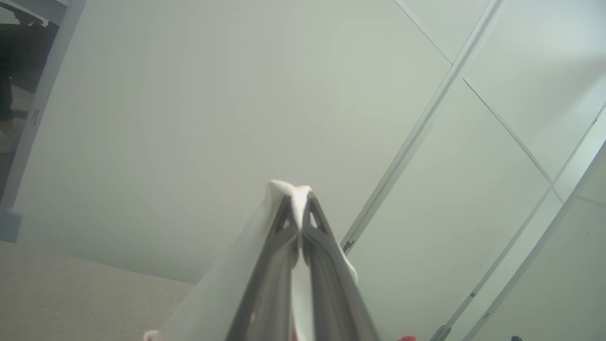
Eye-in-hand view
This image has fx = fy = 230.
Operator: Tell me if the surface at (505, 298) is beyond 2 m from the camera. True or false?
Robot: false
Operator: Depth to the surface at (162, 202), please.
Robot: Roughly 0.651 m from the viewpoint.
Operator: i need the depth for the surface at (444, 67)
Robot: 0.773 m or so.
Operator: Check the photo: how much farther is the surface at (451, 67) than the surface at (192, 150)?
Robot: Close to 0.148 m.
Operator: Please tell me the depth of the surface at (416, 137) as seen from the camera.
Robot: That's 0.839 m.
